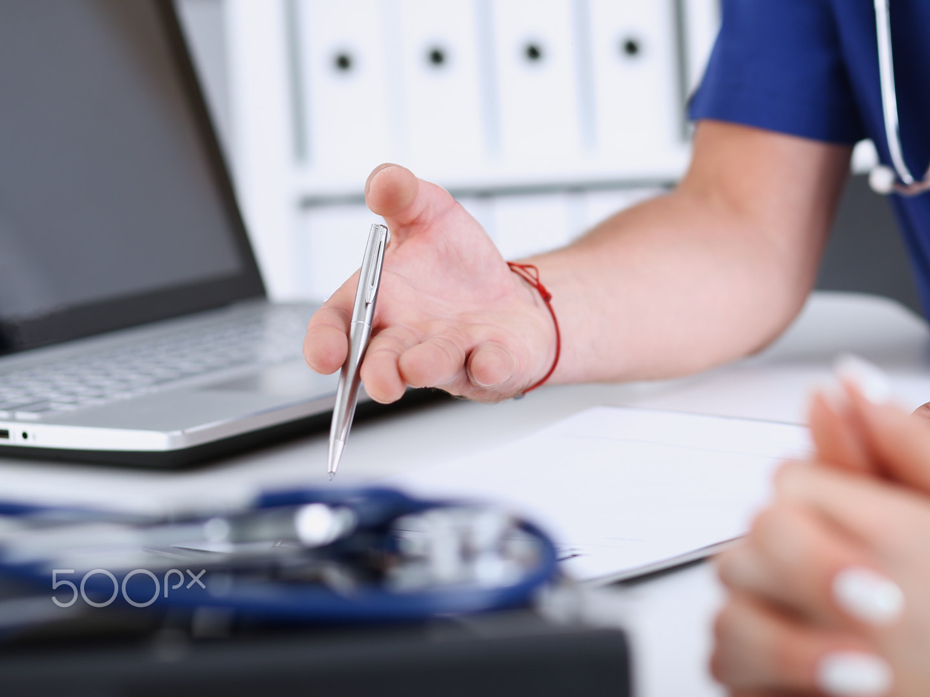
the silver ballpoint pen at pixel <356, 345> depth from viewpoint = 93.3 cm
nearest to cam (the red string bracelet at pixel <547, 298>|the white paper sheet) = The white paper sheet
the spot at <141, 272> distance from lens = 134.2 cm
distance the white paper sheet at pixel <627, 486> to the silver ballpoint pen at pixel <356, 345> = 16.4 cm
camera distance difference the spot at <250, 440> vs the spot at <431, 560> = 35.9 cm
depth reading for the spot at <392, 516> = 65.5 cm
